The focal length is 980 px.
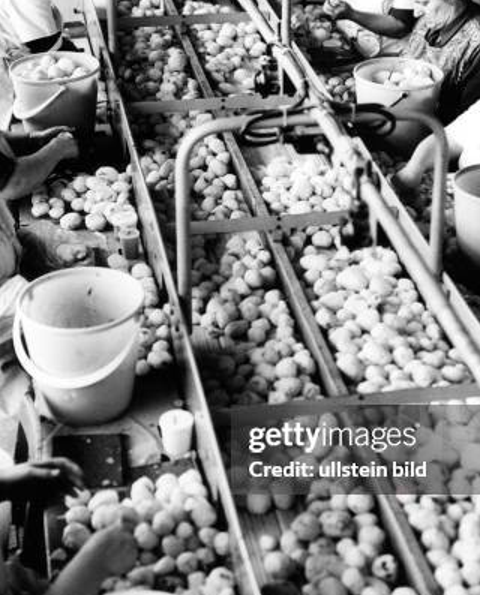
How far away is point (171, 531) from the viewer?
2250 mm

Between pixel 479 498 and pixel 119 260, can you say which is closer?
pixel 479 498

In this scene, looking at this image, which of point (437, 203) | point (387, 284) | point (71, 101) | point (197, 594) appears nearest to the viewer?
point (197, 594)

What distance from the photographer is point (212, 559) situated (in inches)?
86.4

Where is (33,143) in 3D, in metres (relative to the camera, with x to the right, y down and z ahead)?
(-0.83, -0.63, 3.97)

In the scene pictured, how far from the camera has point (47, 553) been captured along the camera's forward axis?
2339mm

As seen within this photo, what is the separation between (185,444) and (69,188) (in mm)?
1695

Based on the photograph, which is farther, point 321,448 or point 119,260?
point 119,260

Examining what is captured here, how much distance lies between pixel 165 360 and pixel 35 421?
0.41 metres

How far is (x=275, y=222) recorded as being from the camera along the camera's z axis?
3332 mm

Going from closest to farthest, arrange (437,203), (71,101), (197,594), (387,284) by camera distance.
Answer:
(197,594), (437,203), (387,284), (71,101)

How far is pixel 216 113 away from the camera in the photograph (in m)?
4.19

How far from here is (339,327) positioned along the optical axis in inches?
113

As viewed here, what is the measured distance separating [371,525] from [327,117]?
0.96m

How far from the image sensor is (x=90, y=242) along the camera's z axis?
3538 mm

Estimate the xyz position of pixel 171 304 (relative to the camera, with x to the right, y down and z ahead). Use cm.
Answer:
(-20, 2, 286)

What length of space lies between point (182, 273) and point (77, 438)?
51cm

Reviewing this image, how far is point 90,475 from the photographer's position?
2427mm

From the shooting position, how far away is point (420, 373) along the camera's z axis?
2.60 meters

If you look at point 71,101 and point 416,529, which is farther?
point 71,101

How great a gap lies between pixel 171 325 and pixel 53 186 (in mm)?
1273

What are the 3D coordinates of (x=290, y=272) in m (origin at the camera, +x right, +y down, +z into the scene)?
(0.16, -0.08, 3.13)

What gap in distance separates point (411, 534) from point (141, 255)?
1.62m
